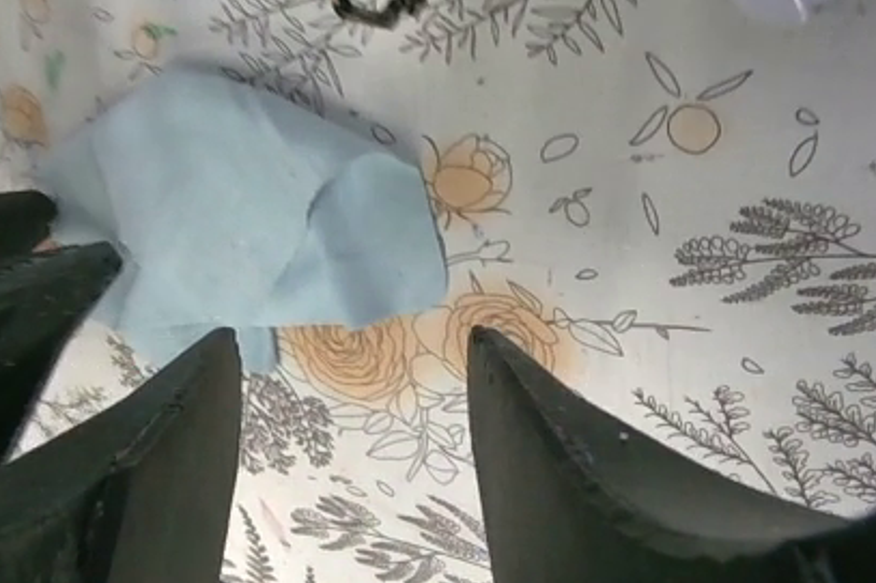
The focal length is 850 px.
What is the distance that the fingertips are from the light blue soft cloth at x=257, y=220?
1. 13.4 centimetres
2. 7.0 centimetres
2
